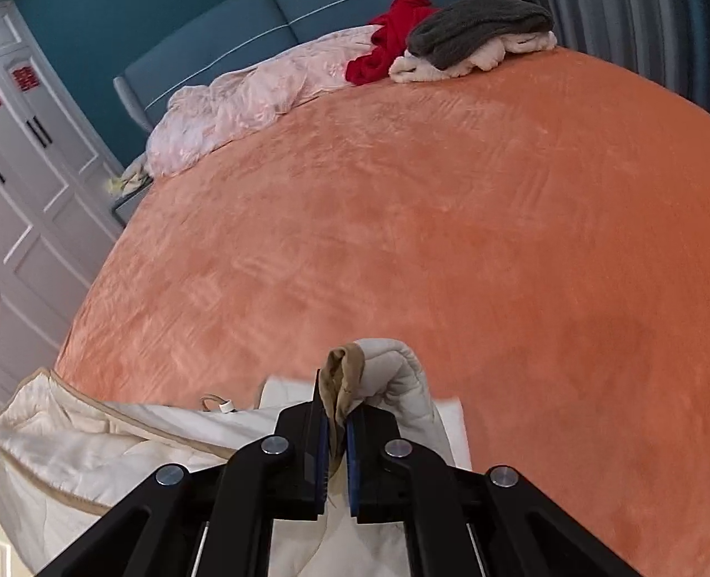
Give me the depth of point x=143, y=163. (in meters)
About 1.580 m from the camera.

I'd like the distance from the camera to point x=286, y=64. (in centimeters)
Roughly 114.1 cm from the viewpoint.

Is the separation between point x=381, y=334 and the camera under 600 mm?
yes

